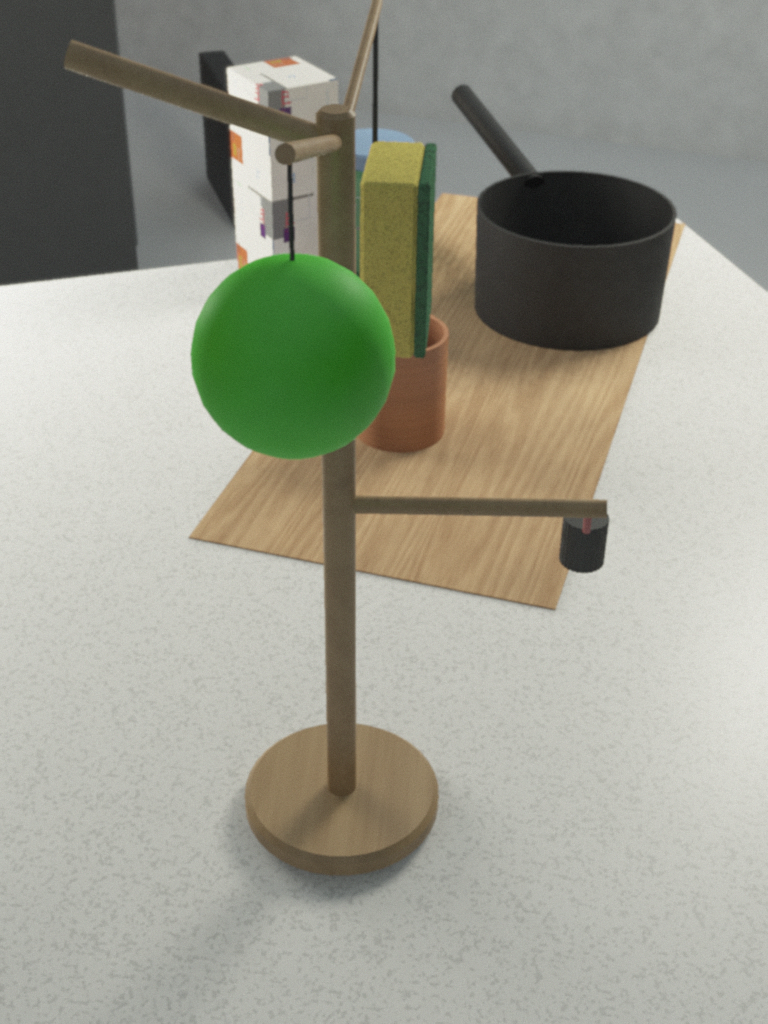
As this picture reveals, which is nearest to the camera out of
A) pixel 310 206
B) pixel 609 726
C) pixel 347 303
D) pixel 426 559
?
pixel 347 303

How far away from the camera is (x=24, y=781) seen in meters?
0.757

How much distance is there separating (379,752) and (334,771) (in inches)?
1.70

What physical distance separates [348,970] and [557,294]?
2.117 ft

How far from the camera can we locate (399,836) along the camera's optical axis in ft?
2.326

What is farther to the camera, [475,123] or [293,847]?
[475,123]

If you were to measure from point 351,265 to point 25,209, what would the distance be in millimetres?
2074

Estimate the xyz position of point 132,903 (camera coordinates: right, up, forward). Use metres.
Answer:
(-0.125, -0.194, 0.689)

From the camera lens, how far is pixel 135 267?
2612 millimetres

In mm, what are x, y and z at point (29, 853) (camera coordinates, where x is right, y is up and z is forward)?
(-182, -176, 715)

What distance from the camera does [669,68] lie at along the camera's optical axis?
3.548 metres

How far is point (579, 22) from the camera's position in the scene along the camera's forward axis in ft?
11.686

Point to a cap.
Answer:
(583, 545)

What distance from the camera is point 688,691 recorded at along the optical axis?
32.40 inches

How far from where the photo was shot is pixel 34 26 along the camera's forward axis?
2324 mm

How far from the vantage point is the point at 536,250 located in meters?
1.127

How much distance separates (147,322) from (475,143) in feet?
8.661

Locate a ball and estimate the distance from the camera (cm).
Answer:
[292,356], 42.1 cm

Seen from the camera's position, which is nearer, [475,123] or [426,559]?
[426,559]
